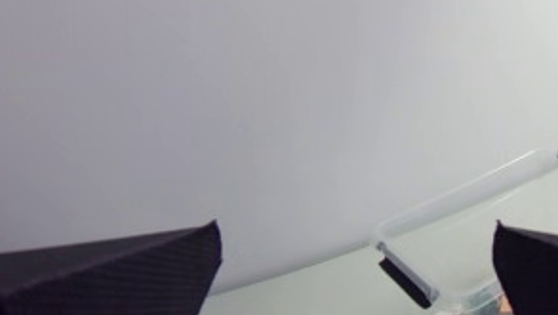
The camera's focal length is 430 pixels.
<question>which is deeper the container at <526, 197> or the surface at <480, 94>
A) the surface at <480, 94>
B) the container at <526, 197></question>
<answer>A) the surface at <480, 94></answer>
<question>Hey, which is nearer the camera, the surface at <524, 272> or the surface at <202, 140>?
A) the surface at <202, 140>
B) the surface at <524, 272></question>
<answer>B) the surface at <524, 272></answer>
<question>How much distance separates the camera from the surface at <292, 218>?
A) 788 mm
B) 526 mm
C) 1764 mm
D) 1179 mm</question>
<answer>A) 788 mm</answer>
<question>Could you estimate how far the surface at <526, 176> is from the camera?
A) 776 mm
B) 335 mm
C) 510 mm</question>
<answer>C) 510 mm</answer>
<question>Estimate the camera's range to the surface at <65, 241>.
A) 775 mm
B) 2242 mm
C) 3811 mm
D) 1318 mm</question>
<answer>A) 775 mm</answer>
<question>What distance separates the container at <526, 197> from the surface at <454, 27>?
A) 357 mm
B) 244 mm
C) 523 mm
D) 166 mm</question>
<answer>A) 357 mm</answer>
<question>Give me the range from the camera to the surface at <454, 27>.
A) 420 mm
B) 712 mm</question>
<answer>B) 712 mm</answer>
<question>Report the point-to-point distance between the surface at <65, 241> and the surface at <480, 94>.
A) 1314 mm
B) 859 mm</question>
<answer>B) 859 mm</answer>
